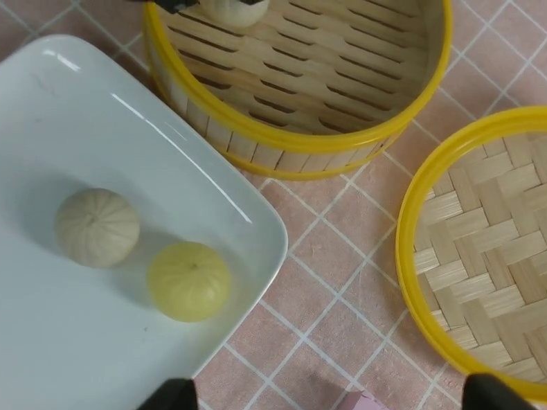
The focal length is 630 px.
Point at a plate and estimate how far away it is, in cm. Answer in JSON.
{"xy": [26, 338], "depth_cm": 41.1}
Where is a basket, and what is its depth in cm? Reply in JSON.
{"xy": [300, 88], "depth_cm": 47.1}
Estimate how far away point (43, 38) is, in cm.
44.0
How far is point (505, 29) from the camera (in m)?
0.561
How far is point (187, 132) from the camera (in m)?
0.453
